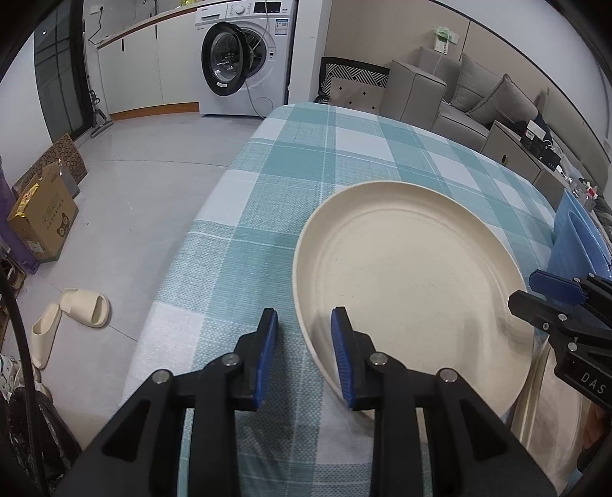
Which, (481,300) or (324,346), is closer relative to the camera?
(324,346)

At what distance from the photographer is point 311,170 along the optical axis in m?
0.226

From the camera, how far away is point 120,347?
18.77 inches

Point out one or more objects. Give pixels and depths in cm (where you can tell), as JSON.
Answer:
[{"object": "checked tablecloth", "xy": [306, 160], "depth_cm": 23.7}, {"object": "grey sofa", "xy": [419, 91], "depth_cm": 83.7}, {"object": "cardboard box", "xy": [42, 218]}, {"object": "large cream plate", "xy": [413, 275], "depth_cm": 15.6}, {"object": "washing machine", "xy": [244, 57], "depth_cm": 82.6}]

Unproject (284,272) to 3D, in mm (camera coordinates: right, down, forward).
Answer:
(-13, 12, 152)

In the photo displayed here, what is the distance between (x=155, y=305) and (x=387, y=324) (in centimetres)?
14.6

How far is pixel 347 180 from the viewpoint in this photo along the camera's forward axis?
22.2 cm

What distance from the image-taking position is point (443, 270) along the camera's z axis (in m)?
0.160

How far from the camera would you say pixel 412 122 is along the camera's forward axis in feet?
3.259

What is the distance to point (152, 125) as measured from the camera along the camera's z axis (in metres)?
1.282

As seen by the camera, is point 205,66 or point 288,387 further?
point 205,66

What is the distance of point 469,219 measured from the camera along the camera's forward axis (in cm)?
17.3

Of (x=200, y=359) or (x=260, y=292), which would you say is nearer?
(x=200, y=359)

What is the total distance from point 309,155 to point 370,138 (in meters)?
0.117

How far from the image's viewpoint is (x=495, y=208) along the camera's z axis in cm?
24.7

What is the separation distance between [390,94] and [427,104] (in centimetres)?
47.2

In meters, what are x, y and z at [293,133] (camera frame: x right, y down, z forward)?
(-0.014, -0.158, 0.278)

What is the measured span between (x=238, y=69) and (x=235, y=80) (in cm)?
7.3
